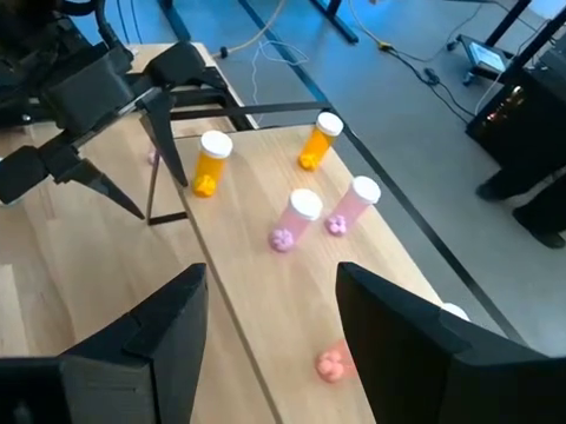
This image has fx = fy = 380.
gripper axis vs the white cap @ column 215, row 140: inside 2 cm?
no

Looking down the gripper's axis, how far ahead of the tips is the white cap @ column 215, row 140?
23.3 cm

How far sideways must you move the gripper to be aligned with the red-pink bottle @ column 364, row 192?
9.5 cm right

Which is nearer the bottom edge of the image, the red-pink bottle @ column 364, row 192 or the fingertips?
the fingertips

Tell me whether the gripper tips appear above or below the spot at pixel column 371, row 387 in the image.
above

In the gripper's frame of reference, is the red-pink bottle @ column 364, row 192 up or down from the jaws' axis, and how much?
4.4 cm down

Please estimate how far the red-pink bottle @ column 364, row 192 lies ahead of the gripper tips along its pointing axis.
21.7 cm

